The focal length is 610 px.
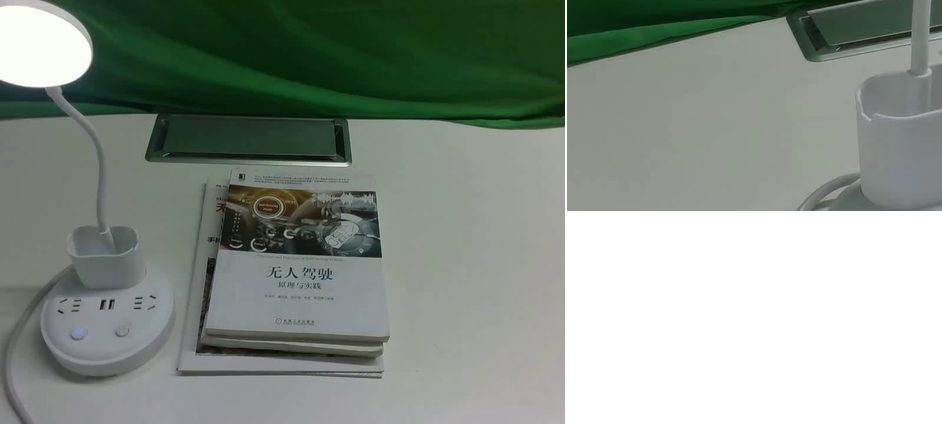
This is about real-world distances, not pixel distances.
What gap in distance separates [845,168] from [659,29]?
0.300m

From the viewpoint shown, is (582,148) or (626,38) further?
(626,38)

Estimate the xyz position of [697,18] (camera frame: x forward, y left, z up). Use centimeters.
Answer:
(64.0, 5.9, 9.0)

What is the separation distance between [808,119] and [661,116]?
0.123m

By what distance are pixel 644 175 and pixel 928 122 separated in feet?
0.701

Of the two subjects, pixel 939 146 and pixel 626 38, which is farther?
pixel 626 38

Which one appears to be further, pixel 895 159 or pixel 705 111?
pixel 705 111

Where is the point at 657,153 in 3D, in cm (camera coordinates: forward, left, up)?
(45.1, 7.2, -3.6)

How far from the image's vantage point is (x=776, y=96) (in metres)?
0.501

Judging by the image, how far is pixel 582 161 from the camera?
456 millimetres

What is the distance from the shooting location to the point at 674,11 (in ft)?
2.081

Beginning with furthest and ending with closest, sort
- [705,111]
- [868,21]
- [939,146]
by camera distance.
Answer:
[868,21], [705,111], [939,146]

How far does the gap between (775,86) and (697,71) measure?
0.086m

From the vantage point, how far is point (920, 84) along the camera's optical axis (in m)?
0.312

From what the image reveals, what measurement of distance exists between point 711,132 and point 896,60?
17.1 cm

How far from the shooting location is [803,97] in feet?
1.622

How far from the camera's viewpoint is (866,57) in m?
0.538

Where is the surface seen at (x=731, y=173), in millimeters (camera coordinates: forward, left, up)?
(416, 16, -46)

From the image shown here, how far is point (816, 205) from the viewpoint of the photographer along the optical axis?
374 millimetres

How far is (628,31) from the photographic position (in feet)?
2.052

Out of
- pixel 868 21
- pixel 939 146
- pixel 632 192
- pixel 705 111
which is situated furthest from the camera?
pixel 868 21

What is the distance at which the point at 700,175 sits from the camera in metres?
0.419

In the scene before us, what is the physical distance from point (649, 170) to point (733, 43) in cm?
21.0
